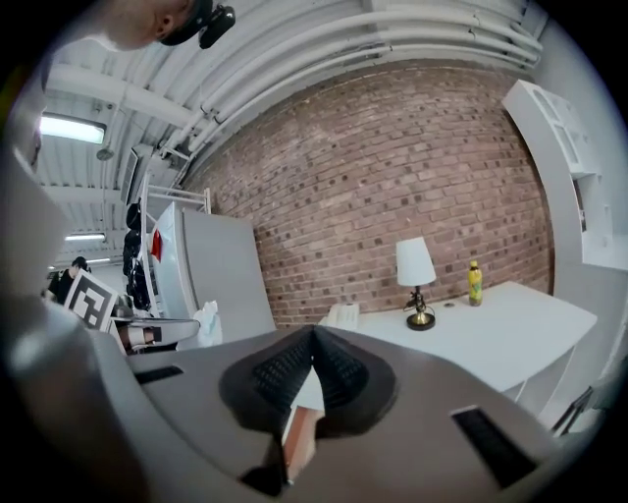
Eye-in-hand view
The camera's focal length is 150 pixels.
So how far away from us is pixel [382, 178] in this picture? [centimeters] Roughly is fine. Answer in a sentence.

Measured from the camera, pixel [382, 178] is 76 centimeters away.

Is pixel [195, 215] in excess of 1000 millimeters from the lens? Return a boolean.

false

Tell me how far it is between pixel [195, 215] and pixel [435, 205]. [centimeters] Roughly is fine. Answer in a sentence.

The vector from pixel [195, 215] to pixel [435, 205] has a length of 127 centimeters.

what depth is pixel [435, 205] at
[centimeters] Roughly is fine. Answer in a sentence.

In camera coordinates, pixel [435, 205] has a depth of 67 centimeters.

